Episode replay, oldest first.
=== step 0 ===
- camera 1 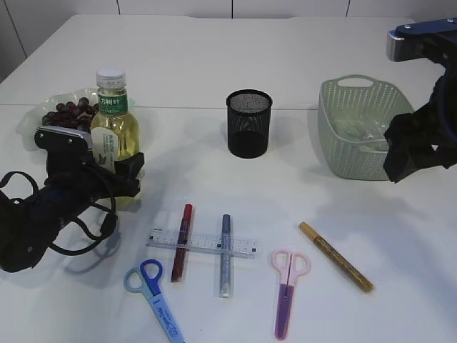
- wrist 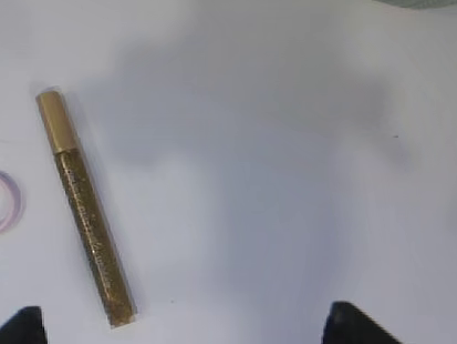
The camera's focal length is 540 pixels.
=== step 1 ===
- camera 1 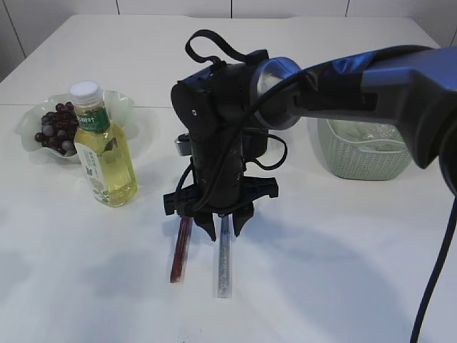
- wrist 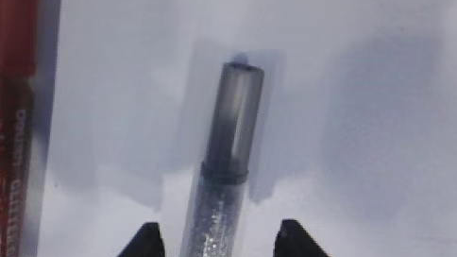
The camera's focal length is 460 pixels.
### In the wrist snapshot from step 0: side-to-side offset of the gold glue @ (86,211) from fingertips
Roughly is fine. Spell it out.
left: five centimetres

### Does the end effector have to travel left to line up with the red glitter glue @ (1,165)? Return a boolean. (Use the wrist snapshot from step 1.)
true

